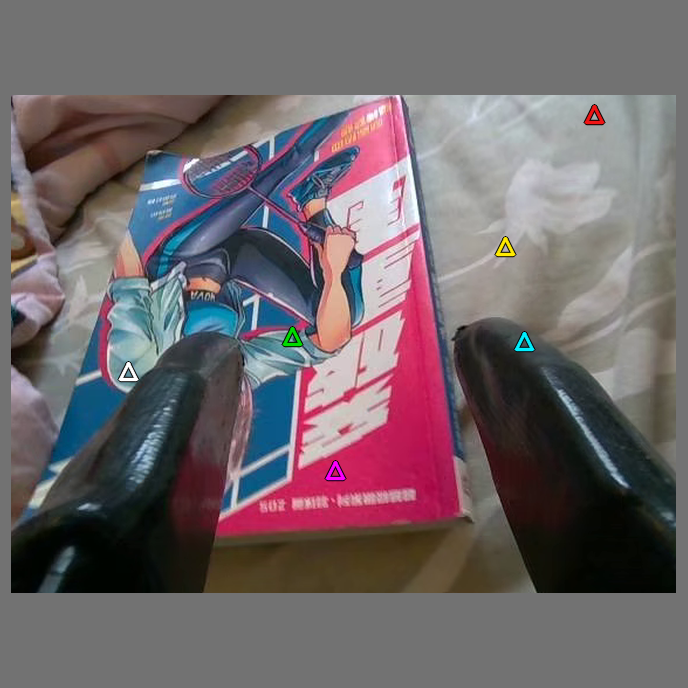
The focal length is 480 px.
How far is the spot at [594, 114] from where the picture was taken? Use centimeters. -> 19.3 centimeters
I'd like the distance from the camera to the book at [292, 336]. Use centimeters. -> 17.4 centimeters
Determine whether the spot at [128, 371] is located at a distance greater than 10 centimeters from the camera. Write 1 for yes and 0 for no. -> 1
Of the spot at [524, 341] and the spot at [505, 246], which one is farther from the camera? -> The spot at [505, 246]
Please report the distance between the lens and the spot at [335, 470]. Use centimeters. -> 14.0 centimeters
